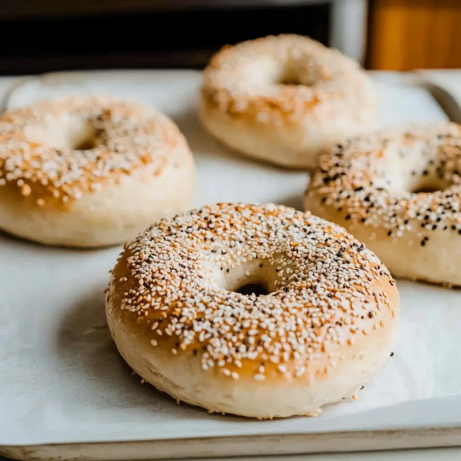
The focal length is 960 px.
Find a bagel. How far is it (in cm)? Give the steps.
Location: (253, 330)
Endpoints: (108, 298), (396, 323)
Span in the image = √((396 - 108)² + (323 - 298)²) = 289 px
Actual span ≈ 10.8 cm
Depth = focal length × actual span / span in the image = 960 × 10.8 / 289 = 35.9 cm
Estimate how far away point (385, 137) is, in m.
0.47
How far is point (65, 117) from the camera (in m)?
0.49
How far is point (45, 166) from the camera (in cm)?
44.0
